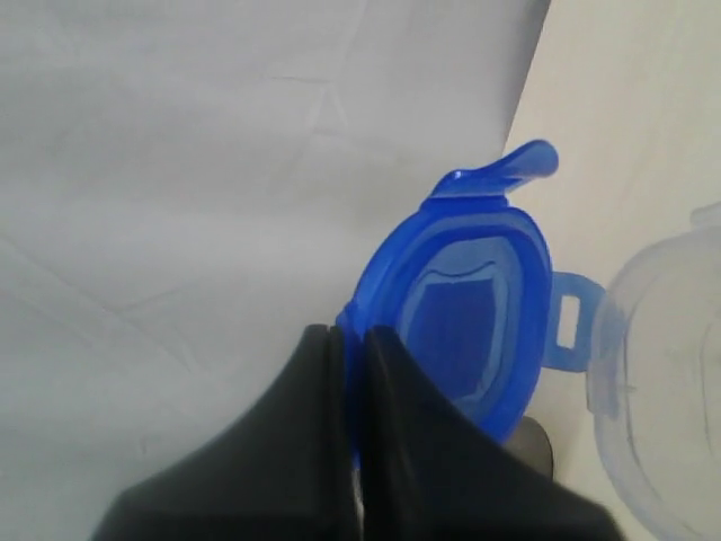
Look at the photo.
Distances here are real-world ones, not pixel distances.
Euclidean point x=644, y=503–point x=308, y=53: 41 centimeters
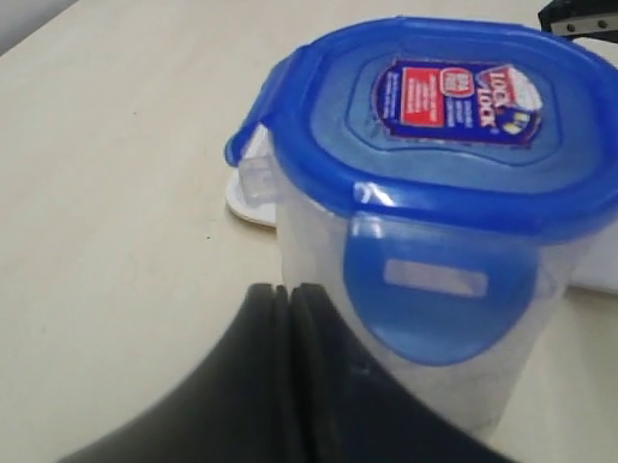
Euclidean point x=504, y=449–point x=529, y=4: 50 centimeters
